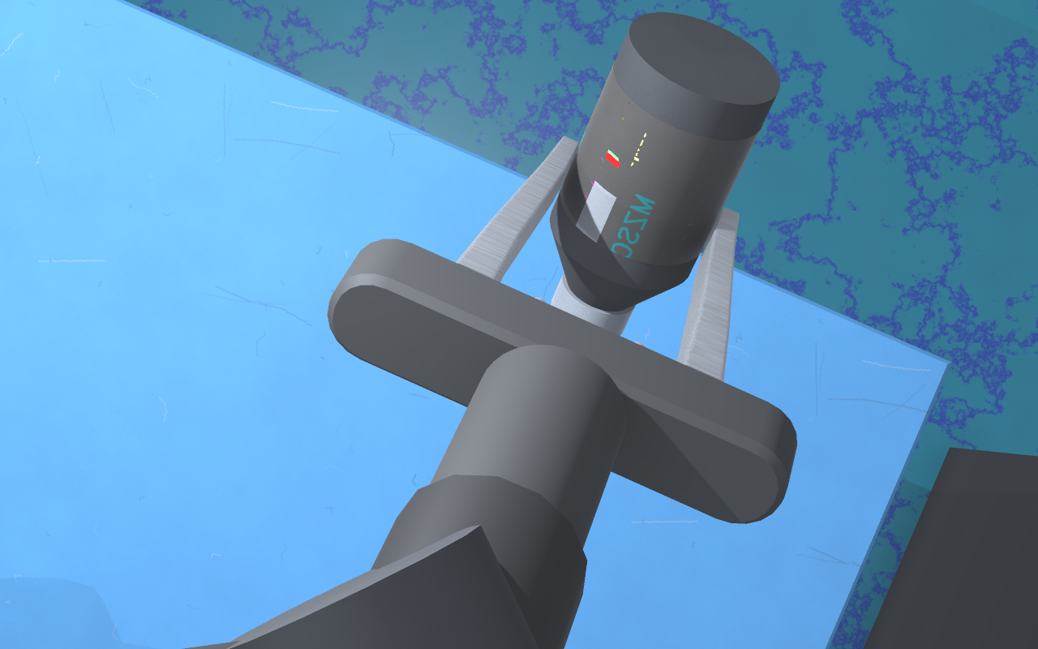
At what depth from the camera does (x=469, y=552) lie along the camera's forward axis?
45.9 cm

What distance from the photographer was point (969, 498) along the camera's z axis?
1571 mm

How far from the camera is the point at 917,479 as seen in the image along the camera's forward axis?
67.59 inches

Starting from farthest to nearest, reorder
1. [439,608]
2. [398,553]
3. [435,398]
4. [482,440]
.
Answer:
1. [435,398]
2. [482,440]
3. [398,553]
4. [439,608]

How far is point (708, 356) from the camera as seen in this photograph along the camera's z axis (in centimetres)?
62.3

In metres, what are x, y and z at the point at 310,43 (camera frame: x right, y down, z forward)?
(-0.185, -0.250, 1.732)

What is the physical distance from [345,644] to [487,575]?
0.134ft

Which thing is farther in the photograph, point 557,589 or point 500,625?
point 557,589

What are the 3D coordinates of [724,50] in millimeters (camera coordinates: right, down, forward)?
(73, -97, 686)

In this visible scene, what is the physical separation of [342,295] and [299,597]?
42.0 centimetres

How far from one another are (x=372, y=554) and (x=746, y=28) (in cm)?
88.6

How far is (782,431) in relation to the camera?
59.8 centimetres

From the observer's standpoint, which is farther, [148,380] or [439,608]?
[148,380]

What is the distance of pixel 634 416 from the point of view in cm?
58.9

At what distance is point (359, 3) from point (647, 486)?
1195 millimetres

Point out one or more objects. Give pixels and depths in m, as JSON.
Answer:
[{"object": "bottle", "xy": [656, 163], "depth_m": 0.671}]

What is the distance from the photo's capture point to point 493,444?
53.7cm

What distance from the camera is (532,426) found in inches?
21.42
